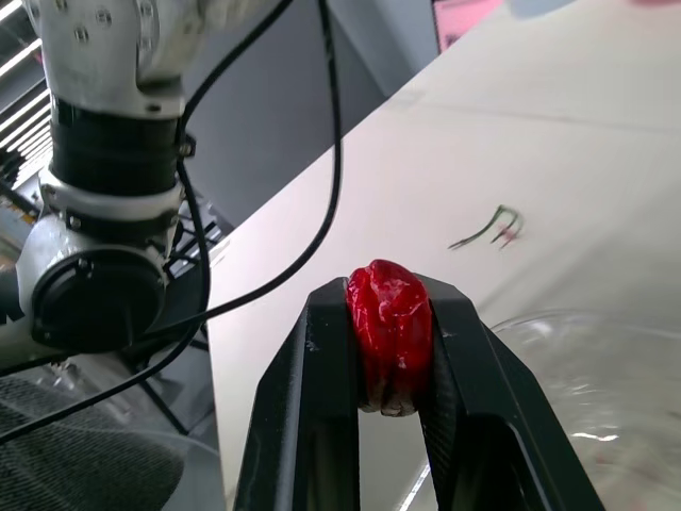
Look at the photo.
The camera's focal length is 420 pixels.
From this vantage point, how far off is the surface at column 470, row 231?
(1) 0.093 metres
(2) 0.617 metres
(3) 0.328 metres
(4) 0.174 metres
3
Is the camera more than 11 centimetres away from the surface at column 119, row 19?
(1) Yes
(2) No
1
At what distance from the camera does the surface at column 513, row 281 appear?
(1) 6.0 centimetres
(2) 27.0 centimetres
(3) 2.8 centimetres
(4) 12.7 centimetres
2
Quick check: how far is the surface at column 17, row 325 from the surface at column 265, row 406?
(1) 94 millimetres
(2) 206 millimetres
2
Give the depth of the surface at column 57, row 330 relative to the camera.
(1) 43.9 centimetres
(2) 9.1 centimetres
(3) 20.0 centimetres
3
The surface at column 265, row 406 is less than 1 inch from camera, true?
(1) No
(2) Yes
1
